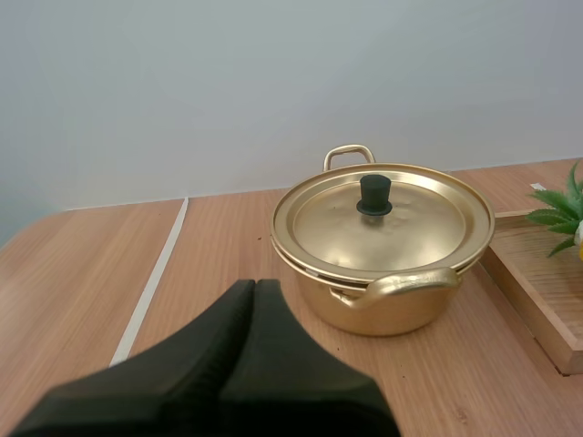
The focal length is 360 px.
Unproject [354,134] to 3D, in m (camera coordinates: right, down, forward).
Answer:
(0.074, -0.109, 0.463)

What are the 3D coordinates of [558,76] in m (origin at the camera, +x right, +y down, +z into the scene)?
(0.322, -0.174, 0.433)

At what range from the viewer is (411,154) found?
482 mm

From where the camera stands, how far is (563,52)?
0.418 m

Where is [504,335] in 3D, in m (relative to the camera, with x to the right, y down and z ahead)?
(0.153, 0.088, 0.260)

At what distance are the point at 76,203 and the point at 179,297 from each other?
0.932 ft

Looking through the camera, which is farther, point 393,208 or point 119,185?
point 119,185

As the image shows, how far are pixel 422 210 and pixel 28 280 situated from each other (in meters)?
0.402

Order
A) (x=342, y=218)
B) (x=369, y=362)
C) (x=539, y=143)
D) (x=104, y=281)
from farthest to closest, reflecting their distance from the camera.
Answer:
(x=539, y=143), (x=104, y=281), (x=342, y=218), (x=369, y=362)

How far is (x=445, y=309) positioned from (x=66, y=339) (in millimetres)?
319

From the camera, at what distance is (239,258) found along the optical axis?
0.374 m

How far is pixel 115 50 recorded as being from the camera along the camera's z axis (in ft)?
1.301

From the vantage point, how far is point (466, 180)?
0.468 meters

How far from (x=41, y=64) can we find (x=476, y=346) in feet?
1.712

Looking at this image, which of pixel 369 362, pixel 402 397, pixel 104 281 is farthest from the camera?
pixel 104 281

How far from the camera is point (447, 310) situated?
28.6 cm

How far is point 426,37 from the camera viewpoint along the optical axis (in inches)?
15.84

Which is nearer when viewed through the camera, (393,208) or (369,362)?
(369,362)

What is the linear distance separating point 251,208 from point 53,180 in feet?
0.918

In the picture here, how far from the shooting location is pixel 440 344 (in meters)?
0.259

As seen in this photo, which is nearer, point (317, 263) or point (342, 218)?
point (317, 263)

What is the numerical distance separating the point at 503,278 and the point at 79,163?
0.510 metres

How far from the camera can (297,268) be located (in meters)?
0.243
